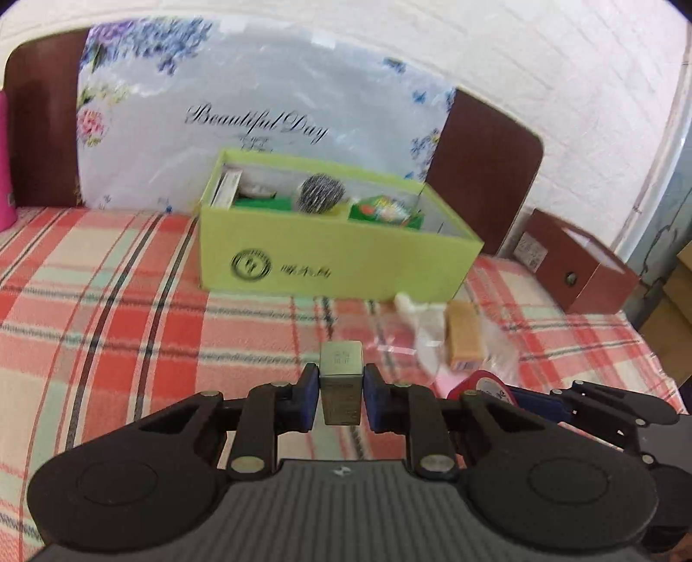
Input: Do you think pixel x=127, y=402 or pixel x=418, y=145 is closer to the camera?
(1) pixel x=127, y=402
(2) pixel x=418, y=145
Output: (1) pixel x=127, y=402
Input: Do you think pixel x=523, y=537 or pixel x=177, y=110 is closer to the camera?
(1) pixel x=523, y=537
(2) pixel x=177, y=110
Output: (1) pixel x=523, y=537
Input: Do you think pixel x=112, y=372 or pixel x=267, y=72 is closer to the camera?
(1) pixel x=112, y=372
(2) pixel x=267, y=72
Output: (1) pixel x=112, y=372
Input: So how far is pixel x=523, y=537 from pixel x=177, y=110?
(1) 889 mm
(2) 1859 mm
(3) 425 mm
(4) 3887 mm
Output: (3) 425 mm
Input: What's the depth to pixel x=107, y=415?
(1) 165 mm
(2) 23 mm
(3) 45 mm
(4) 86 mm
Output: (1) 165 mm
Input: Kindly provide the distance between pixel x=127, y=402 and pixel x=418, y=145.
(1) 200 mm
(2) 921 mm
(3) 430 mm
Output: (3) 430 mm
